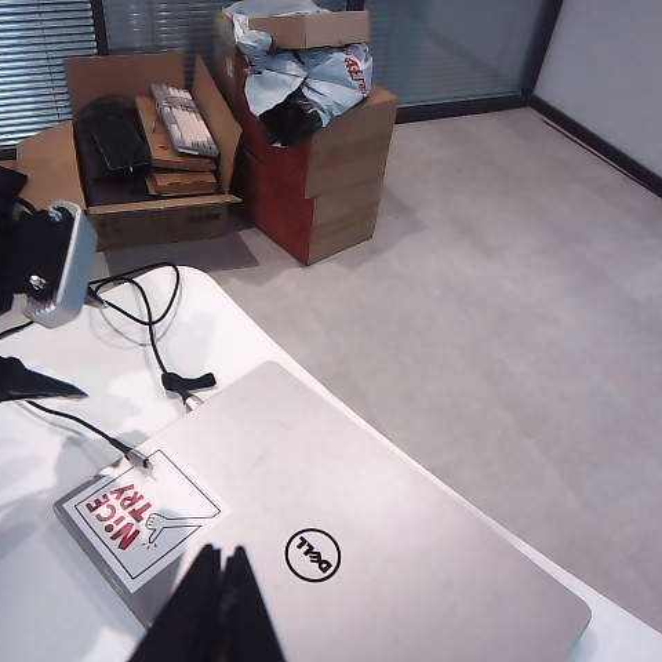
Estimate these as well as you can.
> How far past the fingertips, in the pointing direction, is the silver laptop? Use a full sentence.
Measured along the approach axis, the fingertips are short of the silver laptop by 22.9 cm.
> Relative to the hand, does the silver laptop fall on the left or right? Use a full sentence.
To grasp the silver laptop, the jaws have to slide right.
